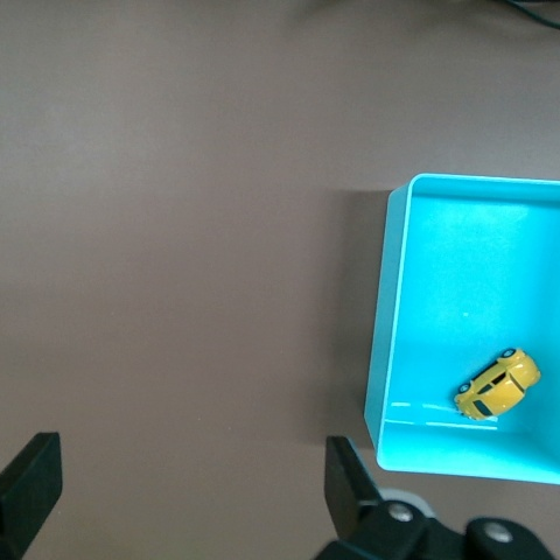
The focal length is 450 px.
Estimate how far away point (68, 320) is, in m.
0.594
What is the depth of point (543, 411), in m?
0.568
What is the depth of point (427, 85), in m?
0.531
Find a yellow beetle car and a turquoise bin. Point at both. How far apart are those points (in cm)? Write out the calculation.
Yellow beetle car: at (495, 390), depth ≈ 53.8 cm
Turquoise bin: at (489, 259), depth ≈ 55.5 cm
Gap in the image plane ≈ 15.8 cm
Depth gap = 55.5 - 53.8 = 1.7 cm
Total distance = √(gap in the image plane² + depth gap²) = √(15.8² + 1.7²) = 15.9 cm
